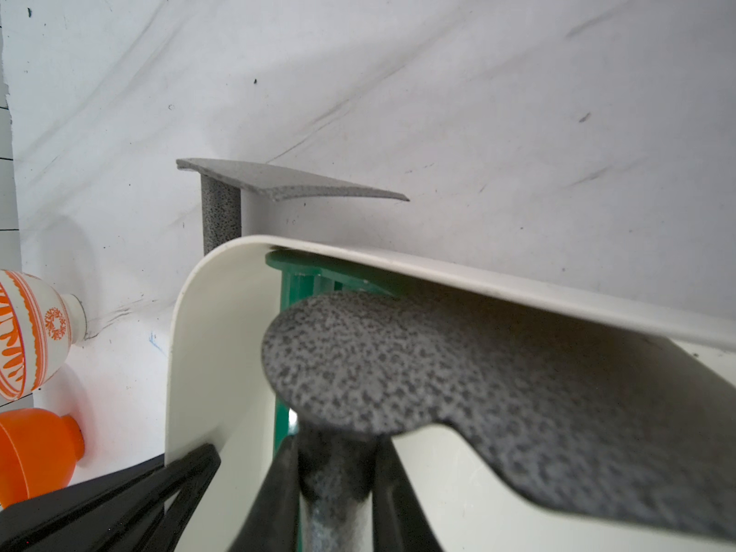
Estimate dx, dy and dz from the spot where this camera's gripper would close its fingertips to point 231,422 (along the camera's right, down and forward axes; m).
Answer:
(-0.065, 0.023, 0.066)

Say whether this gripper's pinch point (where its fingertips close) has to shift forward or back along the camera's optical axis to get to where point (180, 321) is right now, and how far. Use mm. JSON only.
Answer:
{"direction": "forward", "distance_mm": 25}

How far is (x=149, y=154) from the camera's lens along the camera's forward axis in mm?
227

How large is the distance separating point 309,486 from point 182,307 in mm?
81

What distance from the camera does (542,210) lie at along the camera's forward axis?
14.1 cm

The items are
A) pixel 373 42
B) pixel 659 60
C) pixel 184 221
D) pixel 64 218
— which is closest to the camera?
pixel 659 60

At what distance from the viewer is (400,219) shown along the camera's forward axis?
0.16 meters

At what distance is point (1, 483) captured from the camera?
29.4 centimetres

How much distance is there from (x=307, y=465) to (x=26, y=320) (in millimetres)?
310

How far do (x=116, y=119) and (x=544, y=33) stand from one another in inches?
11.79

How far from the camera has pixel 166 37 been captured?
20.6 cm

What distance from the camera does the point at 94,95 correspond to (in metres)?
0.24

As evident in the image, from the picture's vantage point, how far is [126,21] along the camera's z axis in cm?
21.9

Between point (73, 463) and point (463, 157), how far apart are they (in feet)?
1.53

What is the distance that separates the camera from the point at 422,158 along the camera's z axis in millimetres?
155

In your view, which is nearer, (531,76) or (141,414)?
(531,76)

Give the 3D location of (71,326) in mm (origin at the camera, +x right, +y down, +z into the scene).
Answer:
(-287, 46, 271)

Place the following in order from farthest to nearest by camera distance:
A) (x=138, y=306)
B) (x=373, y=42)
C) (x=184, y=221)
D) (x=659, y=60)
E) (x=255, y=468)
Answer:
(x=138, y=306) → (x=184, y=221) → (x=255, y=468) → (x=373, y=42) → (x=659, y=60)

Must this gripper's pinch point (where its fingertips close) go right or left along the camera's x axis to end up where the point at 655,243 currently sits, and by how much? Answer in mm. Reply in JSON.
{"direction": "right", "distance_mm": 118}

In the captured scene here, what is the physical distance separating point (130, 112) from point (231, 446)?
9.78 inches

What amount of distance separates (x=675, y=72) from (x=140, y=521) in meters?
0.26

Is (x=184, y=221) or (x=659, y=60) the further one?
(x=184, y=221)

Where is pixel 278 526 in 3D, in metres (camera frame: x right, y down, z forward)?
(-0.018, 0.047, 0.061)

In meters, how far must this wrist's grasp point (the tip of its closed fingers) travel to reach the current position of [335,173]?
0.13

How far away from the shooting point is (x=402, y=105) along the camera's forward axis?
0.16 meters

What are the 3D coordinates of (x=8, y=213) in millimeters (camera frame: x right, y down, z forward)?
(-441, -72, 336)
